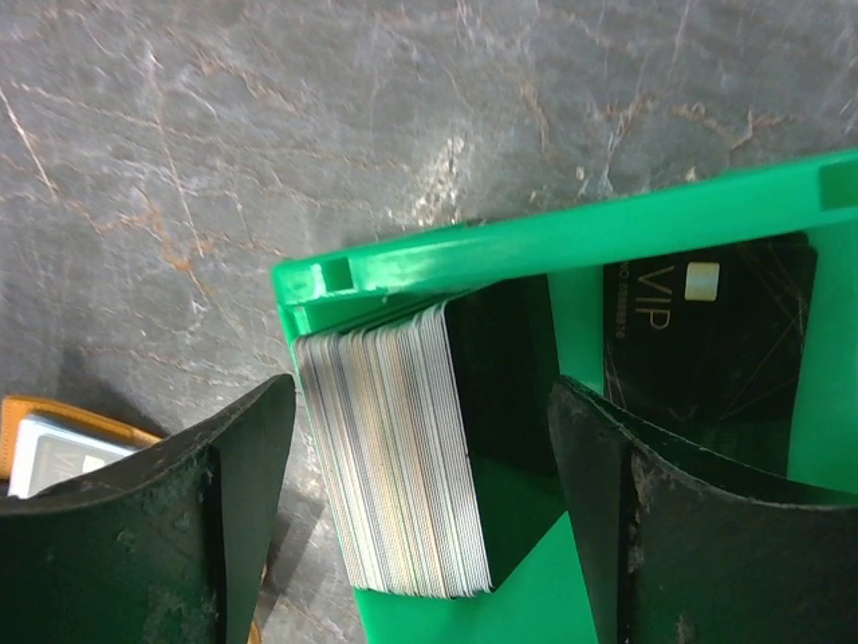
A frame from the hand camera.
Does the black VIP card at pixel (x=707, y=322) lie closer than 20 cm to the tips of the claw? Yes or no? -> Yes
